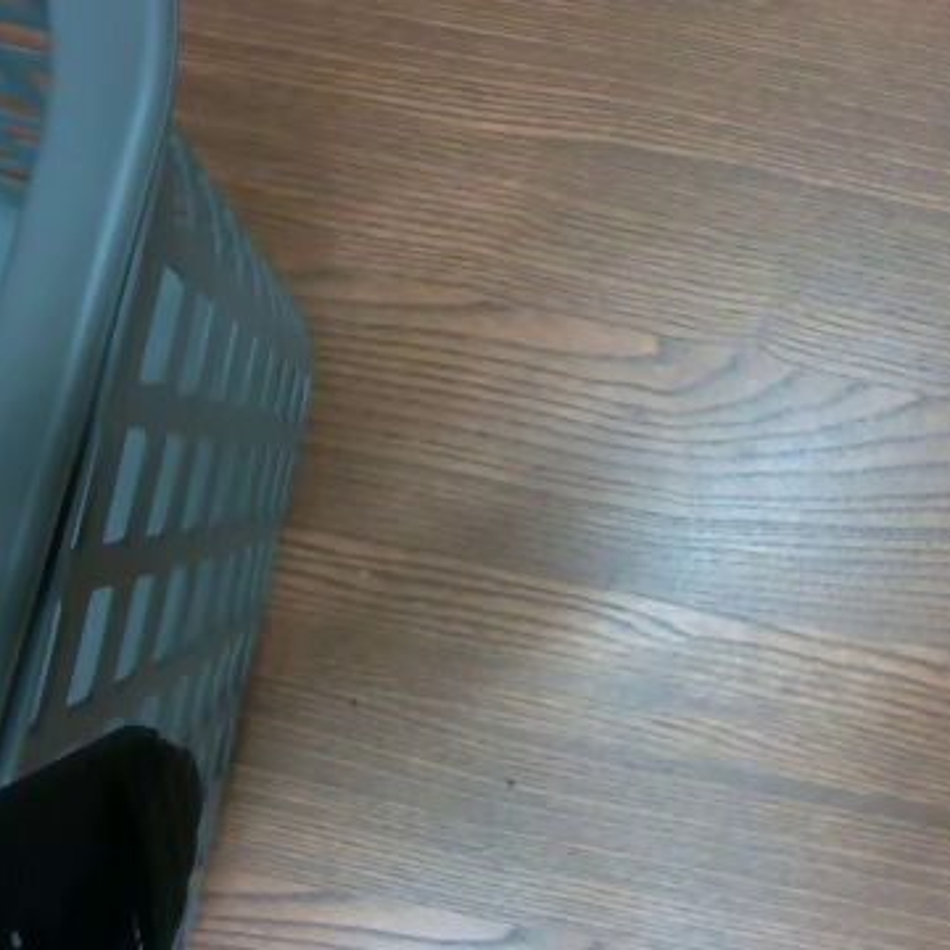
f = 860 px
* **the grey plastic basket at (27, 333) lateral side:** Left
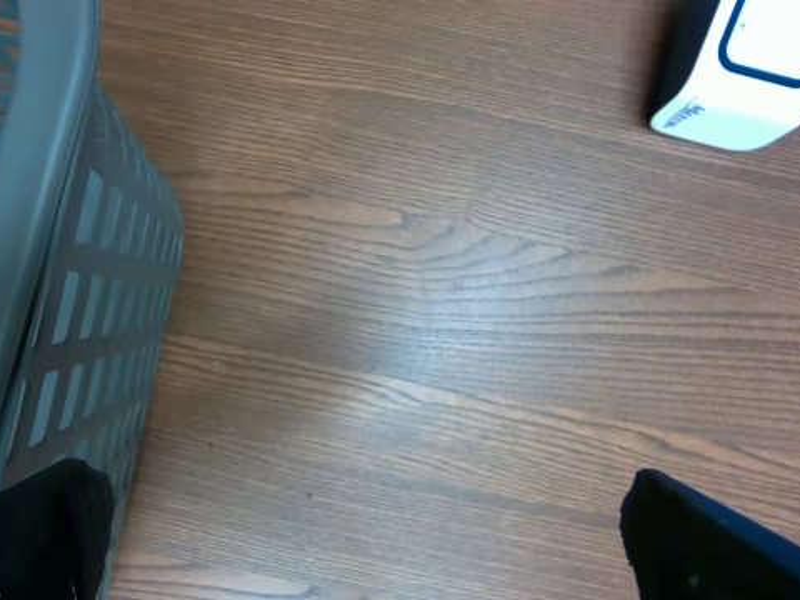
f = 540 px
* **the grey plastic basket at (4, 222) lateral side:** Left
